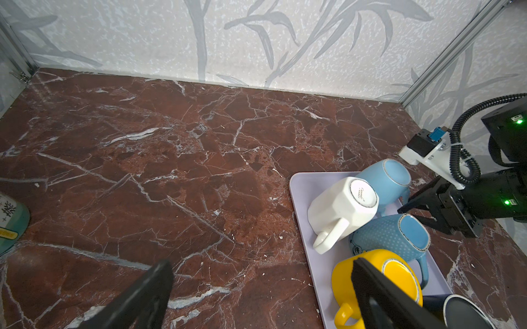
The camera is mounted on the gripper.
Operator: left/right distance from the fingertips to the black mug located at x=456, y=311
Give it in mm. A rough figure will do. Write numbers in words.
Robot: right two hundred forty-eight millimetres
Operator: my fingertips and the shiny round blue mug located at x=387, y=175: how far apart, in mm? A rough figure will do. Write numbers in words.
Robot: three hundred twenty-four millimetres
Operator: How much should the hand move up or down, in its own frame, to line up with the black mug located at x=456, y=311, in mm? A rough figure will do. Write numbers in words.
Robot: down one hundred seventy-four millimetres
